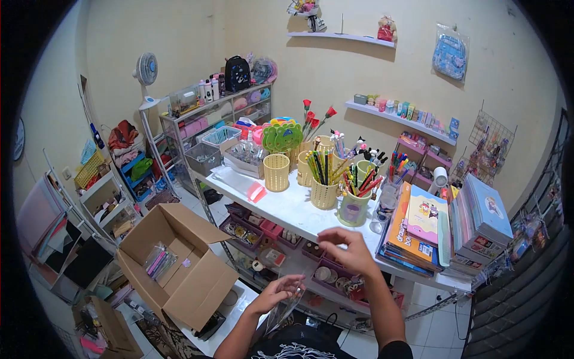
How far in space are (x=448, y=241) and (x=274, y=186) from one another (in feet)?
1.942

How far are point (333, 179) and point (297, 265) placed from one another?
0.523 metres

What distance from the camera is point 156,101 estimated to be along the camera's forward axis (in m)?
1.346

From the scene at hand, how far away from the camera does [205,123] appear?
163.1cm

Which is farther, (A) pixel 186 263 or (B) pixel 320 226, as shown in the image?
(A) pixel 186 263

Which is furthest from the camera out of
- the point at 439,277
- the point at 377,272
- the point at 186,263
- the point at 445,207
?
the point at 186,263

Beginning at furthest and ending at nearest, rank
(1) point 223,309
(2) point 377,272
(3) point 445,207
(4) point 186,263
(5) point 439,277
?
(4) point 186,263 > (1) point 223,309 > (3) point 445,207 > (5) point 439,277 > (2) point 377,272

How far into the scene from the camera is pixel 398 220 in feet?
1.531

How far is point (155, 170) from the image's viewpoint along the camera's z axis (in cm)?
206.9

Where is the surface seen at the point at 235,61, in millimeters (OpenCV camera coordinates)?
(-679, -1375, 1721)

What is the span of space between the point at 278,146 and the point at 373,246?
43.9 cm

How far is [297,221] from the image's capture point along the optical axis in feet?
1.778

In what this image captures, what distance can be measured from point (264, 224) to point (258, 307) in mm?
651

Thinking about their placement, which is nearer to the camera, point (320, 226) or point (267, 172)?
point (320, 226)

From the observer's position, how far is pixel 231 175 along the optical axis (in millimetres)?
661

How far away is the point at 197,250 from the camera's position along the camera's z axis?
80.4 centimetres

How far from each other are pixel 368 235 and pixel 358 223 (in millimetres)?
52

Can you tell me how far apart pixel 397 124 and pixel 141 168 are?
289.8 cm

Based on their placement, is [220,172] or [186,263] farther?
[186,263]

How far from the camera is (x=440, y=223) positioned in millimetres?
425

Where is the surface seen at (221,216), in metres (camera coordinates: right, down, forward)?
(-0.754, 0.373, 1.803)

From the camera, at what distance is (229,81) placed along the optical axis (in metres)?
1.776

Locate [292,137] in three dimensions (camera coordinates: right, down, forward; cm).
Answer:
(-0.7, -14.8, 62.6)
